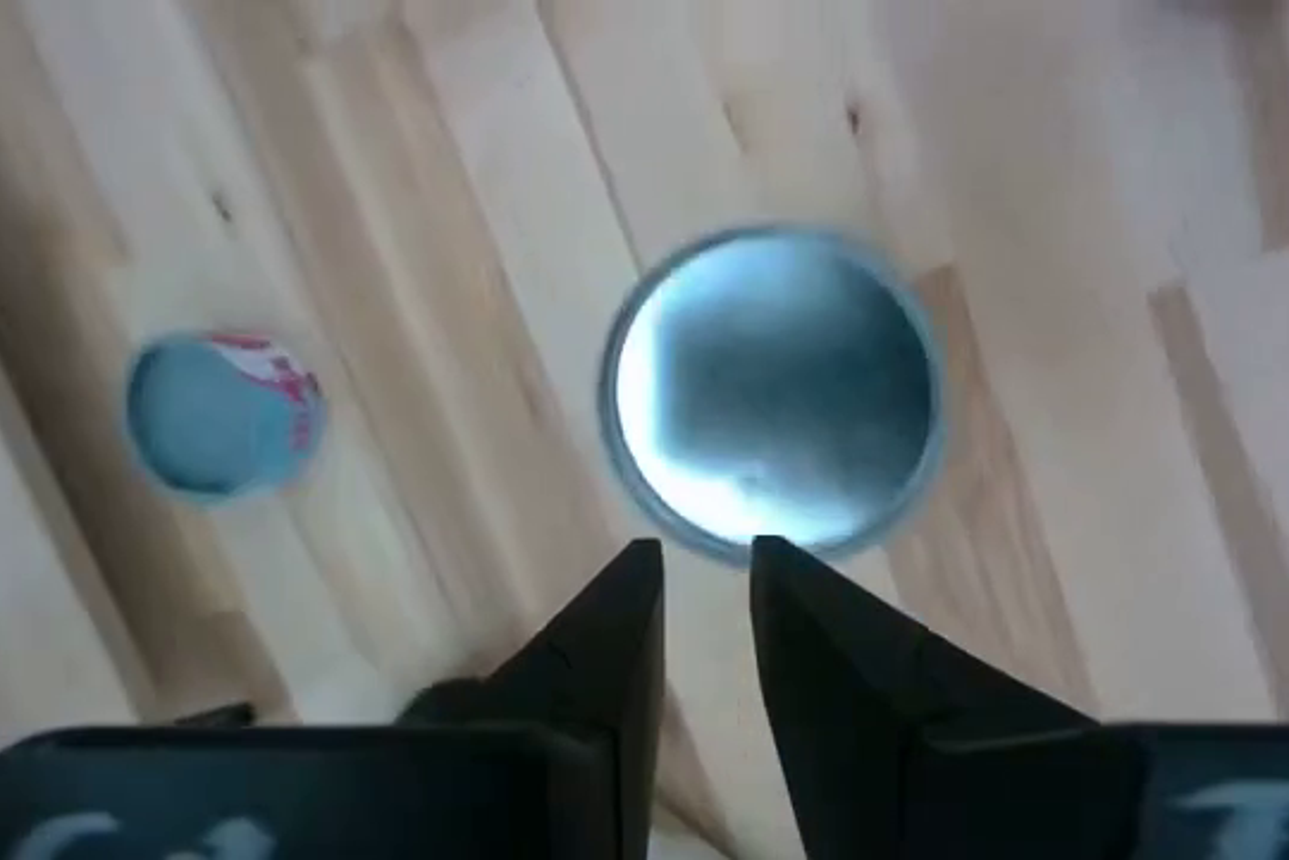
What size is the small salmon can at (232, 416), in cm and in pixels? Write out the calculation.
Physical span ≈ 7.3 cm
Endpoints: (125, 416), (323, 416)
Apparent span = 323 − 125 = 198 px
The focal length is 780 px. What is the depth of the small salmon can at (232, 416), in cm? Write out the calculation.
Depth = focal length × physical span / apparent span = 780 × 7.3 / 198 = 28.8 cm
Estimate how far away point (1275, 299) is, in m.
0.21
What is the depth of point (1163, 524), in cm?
22.6
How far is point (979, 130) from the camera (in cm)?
21.7
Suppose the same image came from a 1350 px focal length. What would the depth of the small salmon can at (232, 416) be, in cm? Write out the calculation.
Depth = focal length × physical span / apparent span = 1350 × 7.3 / 198 = 49.8 cm
